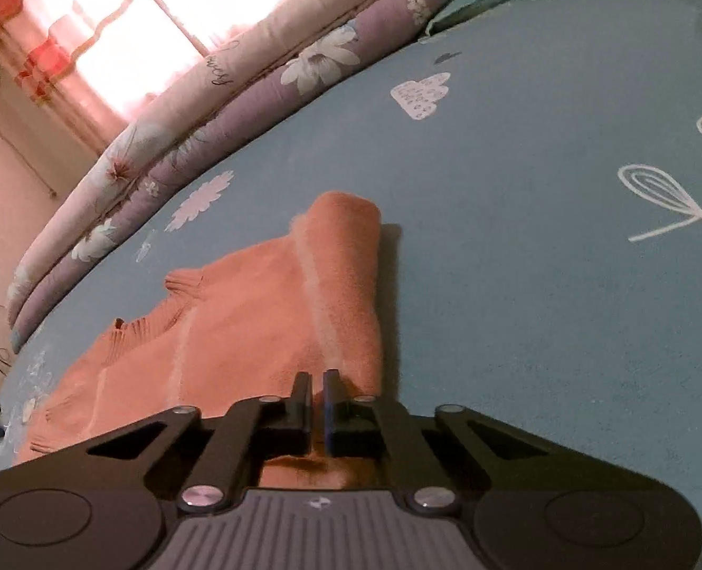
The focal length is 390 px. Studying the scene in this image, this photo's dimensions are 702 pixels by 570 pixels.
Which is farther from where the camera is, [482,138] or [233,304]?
[482,138]

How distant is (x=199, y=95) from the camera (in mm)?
666

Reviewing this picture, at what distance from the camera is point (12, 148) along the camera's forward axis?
172.0 centimetres

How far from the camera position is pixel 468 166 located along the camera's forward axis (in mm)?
245

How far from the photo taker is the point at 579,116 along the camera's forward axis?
0.708 feet

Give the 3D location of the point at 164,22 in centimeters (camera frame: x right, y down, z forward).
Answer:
(-97.8, -144.9, 161.9)

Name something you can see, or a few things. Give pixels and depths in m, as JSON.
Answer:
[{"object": "orange sweater", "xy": [238, 329], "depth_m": 0.202}, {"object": "rolled floral quilt", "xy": [227, 104], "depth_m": 0.688}]

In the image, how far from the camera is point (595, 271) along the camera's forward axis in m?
0.145

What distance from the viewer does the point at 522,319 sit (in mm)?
152

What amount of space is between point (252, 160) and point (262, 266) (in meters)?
0.384

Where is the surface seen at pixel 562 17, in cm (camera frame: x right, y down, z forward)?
(26.6, -32.4, 34.4)

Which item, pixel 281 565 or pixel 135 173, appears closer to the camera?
pixel 281 565

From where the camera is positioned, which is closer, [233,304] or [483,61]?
[233,304]

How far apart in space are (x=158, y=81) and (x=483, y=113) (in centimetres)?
223.7

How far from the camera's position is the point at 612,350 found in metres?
0.120

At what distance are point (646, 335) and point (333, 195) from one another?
0.163 m

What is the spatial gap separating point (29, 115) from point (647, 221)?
3.007 metres

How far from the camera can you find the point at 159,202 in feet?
2.610
